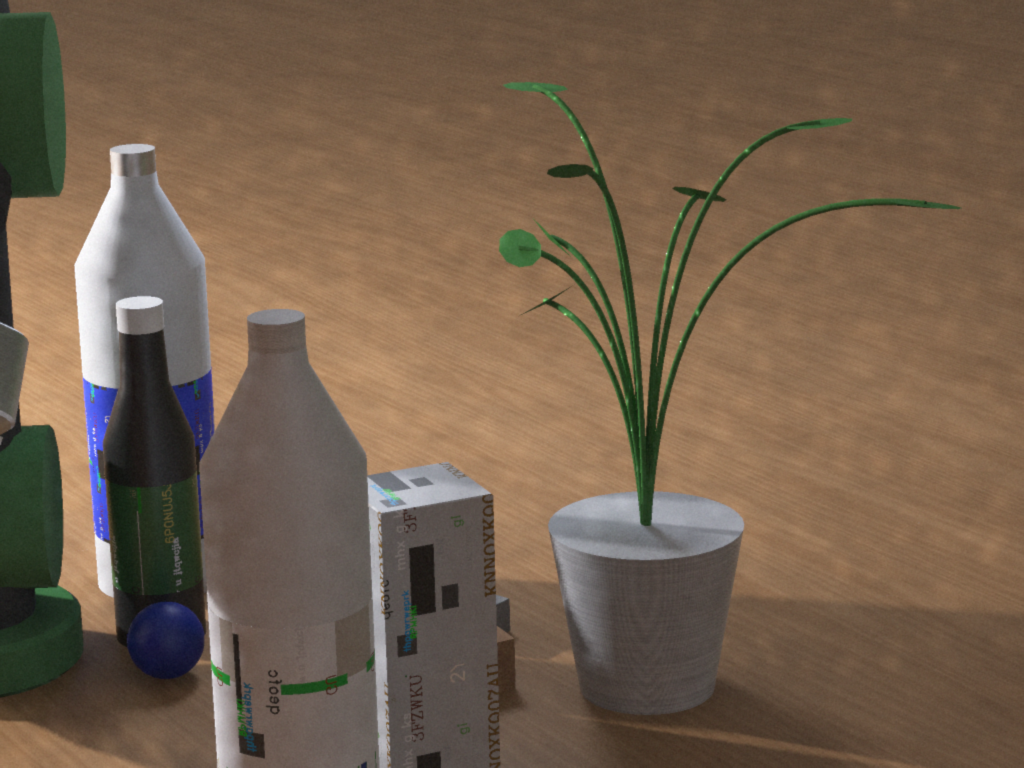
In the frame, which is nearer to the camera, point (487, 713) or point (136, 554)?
point (487, 713)

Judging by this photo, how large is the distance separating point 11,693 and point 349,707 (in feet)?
1.188

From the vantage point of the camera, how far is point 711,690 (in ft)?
5.365

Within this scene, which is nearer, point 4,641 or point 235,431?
point 235,431

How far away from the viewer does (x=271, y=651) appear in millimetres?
1360

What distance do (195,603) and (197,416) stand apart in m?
0.135

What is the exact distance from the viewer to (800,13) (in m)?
4.113

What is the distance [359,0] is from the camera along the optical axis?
4.338 meters

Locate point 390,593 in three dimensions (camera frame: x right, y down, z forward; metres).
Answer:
(-0.067, 0.116, 1.440)

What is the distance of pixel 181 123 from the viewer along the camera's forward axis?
3394 millimetres

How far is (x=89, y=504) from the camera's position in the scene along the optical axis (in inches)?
78.87

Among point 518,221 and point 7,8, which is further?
point 518,221

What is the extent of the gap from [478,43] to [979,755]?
250.2 centimetres

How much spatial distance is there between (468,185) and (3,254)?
141.0 cm

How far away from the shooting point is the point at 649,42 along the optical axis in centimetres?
389.3

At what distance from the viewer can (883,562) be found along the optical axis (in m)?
1.850

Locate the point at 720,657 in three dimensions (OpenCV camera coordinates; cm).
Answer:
(13.5, 17.8, 169.6)
